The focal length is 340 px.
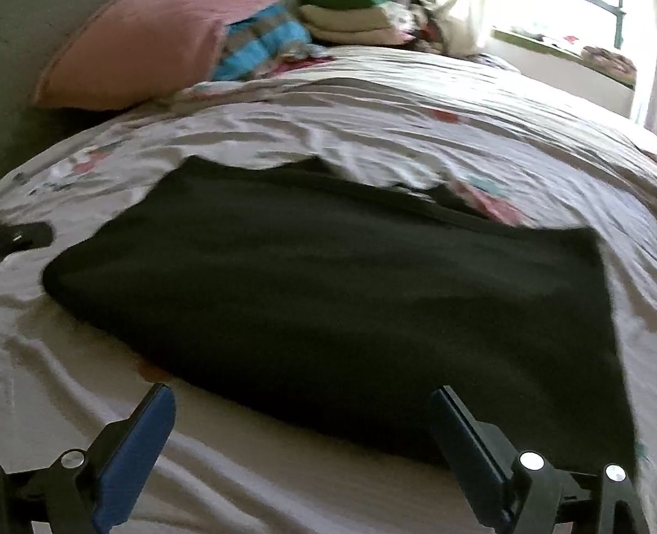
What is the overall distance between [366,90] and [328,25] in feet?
4.011

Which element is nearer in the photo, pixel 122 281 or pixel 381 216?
pixel 122 281

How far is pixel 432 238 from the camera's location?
0.820 ft

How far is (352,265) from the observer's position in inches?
8.70

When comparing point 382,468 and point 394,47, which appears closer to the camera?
point 382,468

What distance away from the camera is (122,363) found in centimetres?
17.1

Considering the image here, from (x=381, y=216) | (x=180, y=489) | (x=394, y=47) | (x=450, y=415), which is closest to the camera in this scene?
(x=450, y=415)

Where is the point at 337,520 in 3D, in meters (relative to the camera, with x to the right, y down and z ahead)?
(0.006, 0.106, 0.114)

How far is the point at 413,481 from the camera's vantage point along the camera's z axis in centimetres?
12.7

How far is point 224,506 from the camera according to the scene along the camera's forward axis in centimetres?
11.5

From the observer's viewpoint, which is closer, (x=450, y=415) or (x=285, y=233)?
(x=450, y=415)

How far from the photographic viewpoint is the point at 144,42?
498 millimetres

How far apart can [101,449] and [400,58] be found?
142.4cm

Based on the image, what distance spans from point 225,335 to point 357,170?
9.61 inches

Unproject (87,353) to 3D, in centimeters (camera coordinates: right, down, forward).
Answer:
(-15.5, 5.3, 17.3)

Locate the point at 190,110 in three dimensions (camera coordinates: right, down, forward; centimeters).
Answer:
(-24.7, -29.6, 54.4)

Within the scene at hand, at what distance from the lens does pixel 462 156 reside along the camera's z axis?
1.287 feet

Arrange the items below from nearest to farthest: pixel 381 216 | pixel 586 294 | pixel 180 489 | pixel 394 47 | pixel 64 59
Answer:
pixel 180 489, pixel 586 294, pixel 381 216, pixel 64 59, pixel 394 47

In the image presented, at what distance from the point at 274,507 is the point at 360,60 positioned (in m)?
1.208

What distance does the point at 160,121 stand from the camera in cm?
52.8

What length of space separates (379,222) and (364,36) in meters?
1.588

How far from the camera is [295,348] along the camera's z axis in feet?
0.534

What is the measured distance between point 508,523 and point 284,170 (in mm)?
319
